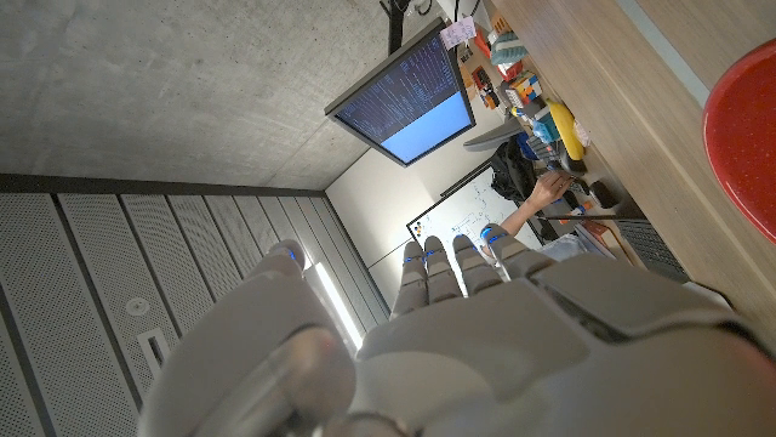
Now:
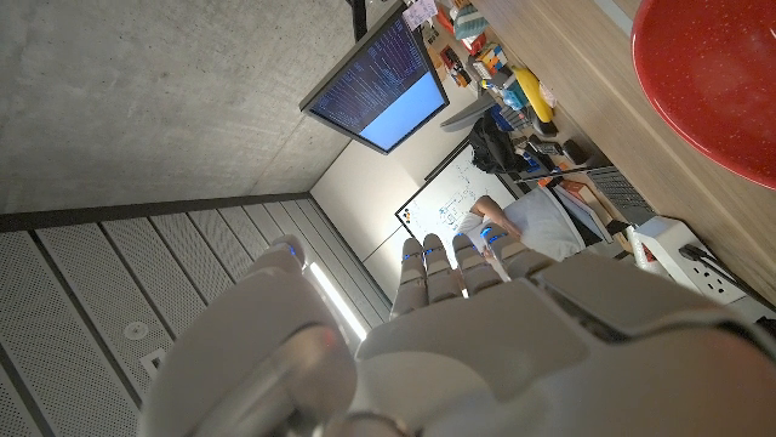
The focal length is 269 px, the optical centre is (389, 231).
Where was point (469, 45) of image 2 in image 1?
[504, 71]
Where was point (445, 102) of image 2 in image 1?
[471, 123]
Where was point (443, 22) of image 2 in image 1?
[479, 44]
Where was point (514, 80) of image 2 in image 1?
[547, 113]
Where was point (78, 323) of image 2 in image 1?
[83, 291]
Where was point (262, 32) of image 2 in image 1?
[298, 31]
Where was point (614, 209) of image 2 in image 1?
[637, 258]
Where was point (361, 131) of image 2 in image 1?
[383, 142]
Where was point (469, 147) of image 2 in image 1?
[490, 170]
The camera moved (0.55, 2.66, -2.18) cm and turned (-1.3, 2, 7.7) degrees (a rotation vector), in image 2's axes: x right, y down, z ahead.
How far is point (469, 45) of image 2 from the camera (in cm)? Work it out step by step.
Match in image 1: (504, 71)
Lens distortion: small, but non-square pixels can throw off triangulation
Depth ~ 82.3 cm
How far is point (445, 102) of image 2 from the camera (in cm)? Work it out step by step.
Match in image 1: (471, 123)
Lens distortion: small, but non-square pixels can throw off triangulation
Depth ~ 120.5 cm
